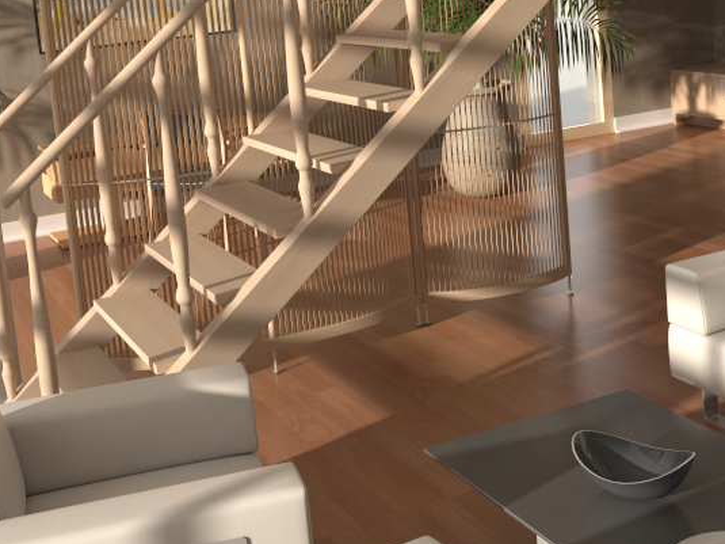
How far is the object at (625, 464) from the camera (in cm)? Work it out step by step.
Edges: (571, 446), (688, 471)
Actual size ~ 29.5 cm
Size in the image = sqrt((688 - 571)**2 + (471 - 446)**2) = 120 px
Focal length ~ 1200 px
Distance from the camera = focal length * actual size / size in the image = 1200 * 29.5 / 120 = 295.0 cm
